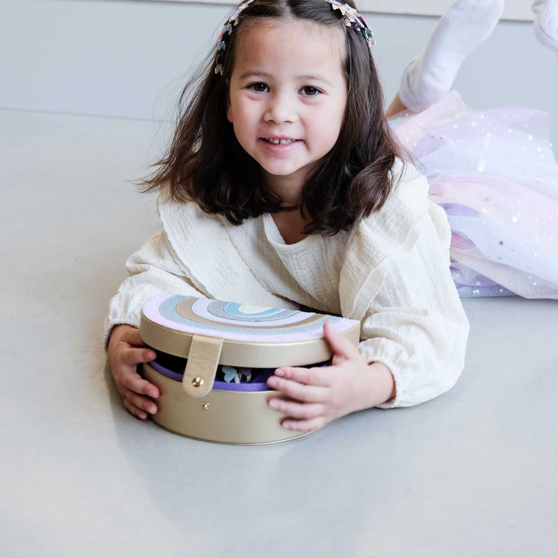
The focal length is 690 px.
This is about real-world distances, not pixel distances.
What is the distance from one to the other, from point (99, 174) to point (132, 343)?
1147mm

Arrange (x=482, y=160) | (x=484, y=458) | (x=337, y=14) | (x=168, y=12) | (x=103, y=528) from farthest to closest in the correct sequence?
(x=168, y=12) → (x=482, y=160) → (x=337, y=14) → (x=484, y=458) → (x=103, y=528)

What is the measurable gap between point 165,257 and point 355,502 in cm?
45

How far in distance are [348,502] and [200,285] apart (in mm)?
408

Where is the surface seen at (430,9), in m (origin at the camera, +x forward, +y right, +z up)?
(2.47, 0.54, 0.96)

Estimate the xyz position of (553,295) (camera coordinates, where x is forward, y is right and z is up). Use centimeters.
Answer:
(118, 47, -3)

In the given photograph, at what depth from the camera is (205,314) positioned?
0.76 m

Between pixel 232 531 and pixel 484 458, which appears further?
pixel 484 458

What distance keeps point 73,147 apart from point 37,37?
837 millimetres

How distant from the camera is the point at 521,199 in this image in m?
1.20

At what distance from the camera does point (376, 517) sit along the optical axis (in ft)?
2.05

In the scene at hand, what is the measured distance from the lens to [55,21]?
270 cm

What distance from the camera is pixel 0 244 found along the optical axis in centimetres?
131

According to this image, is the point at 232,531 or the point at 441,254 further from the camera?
the point at 441,254

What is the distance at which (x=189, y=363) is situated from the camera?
685 millimetres

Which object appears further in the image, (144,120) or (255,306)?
(144,120)

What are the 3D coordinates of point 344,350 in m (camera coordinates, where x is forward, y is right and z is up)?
(0.72, 0.07, -0.08)

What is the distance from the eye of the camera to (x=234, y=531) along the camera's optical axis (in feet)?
1.97

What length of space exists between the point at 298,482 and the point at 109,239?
0.84m

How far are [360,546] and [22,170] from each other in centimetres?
155

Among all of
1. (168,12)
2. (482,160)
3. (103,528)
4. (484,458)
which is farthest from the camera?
(168,12)

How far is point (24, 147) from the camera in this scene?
2.11 metres

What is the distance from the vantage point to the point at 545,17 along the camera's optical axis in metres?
1.47
